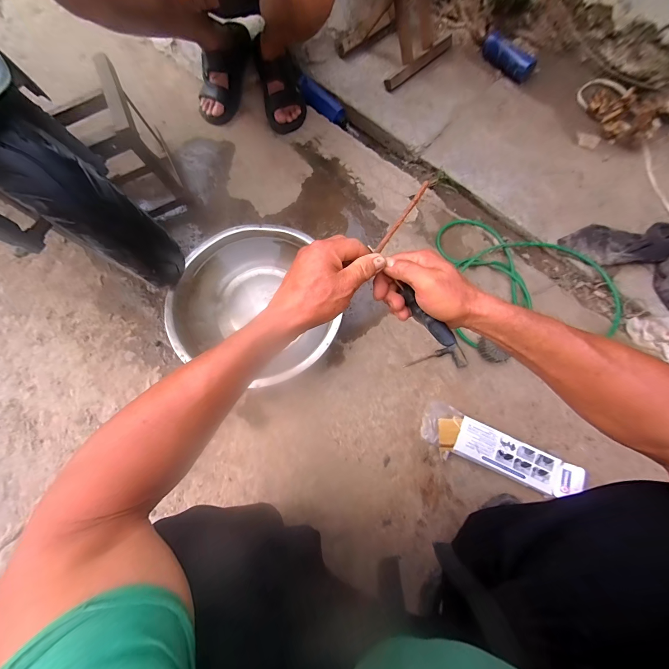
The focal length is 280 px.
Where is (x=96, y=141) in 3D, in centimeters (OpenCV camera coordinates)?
(-50.6, -41.1, 60.5)

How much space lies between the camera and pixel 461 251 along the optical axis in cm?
78.1

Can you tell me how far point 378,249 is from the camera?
0.32 m

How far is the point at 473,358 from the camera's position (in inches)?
26.31

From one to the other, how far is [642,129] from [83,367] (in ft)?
5.38

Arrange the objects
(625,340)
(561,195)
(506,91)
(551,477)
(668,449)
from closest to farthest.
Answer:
(668,449) → (551,477) → (625,340) → (561,195) → (506,91)

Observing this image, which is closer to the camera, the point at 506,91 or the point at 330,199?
the point at 330,199

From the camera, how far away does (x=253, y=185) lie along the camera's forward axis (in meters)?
0.82

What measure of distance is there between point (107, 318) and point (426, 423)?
818 mm

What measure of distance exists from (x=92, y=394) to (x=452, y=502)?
85.1cm

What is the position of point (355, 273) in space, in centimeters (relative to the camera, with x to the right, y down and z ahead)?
(2.2, -6.3, 29.5)

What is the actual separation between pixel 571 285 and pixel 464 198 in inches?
14.78

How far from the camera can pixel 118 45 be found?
0.98 m

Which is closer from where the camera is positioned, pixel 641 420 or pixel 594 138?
pixel 641 420

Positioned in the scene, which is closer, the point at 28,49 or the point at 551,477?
the point at 551,477

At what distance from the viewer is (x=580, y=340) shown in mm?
277

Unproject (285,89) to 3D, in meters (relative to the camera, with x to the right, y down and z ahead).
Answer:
(-0.146, -0.736, 0.856)

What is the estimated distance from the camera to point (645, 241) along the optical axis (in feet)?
2.46

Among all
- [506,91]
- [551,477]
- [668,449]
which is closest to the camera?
[668,449]

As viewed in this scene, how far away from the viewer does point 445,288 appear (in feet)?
0.96

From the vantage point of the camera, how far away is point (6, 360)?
0.69 metres

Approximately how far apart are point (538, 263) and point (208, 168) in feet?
3.19

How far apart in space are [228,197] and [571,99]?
108.9cm
